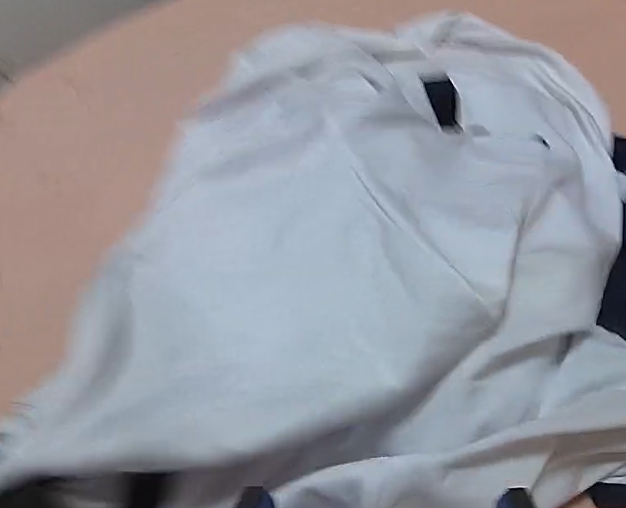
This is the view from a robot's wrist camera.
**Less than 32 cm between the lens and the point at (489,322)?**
yes

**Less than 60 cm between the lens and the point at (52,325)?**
yes

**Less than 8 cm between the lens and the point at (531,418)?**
no

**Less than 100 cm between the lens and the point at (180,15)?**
yes

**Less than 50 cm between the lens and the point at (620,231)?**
yes

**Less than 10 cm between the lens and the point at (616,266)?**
no

